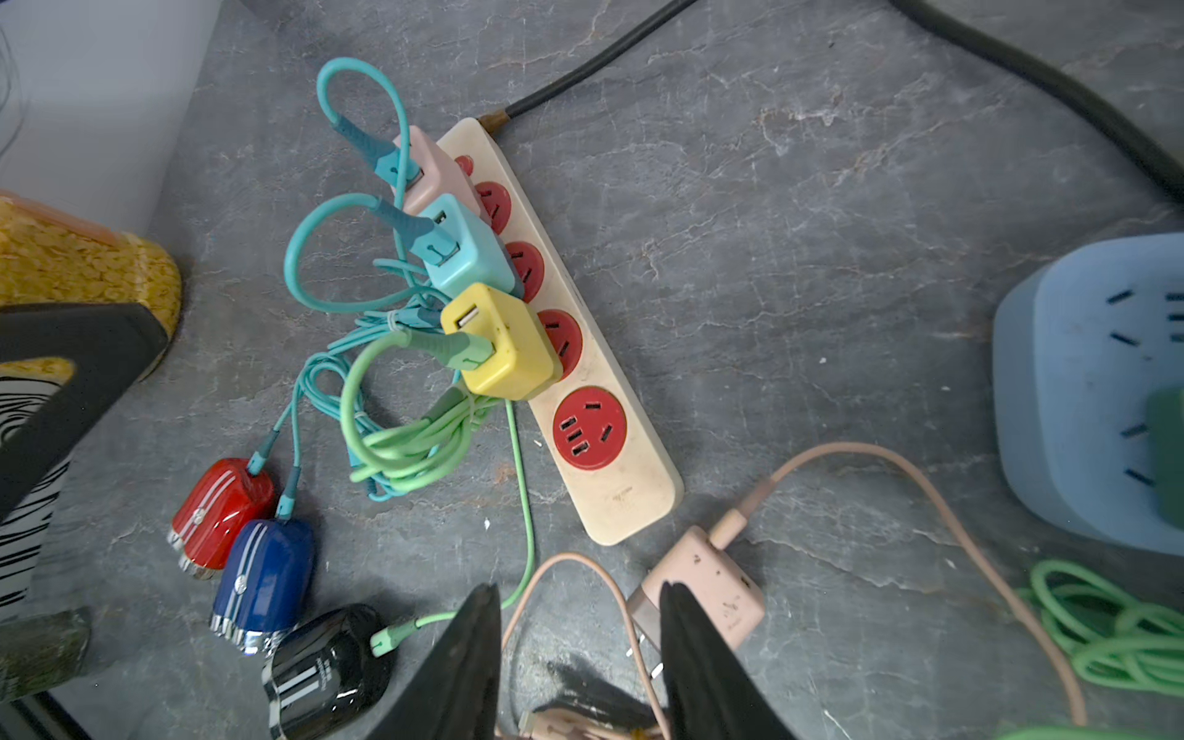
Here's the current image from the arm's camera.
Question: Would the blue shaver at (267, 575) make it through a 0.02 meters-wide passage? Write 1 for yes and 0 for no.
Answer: 0

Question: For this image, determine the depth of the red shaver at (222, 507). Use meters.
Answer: approx. 0.276 meters

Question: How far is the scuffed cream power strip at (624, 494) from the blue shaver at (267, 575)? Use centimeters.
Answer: approx. 23.1 centimeters

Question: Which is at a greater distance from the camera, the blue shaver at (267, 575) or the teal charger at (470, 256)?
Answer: the blue shaver

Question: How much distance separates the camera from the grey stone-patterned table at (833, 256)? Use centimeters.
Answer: approx. 20.1 centimeters

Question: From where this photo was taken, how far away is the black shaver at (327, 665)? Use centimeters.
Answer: approx. 22.4 centimeters

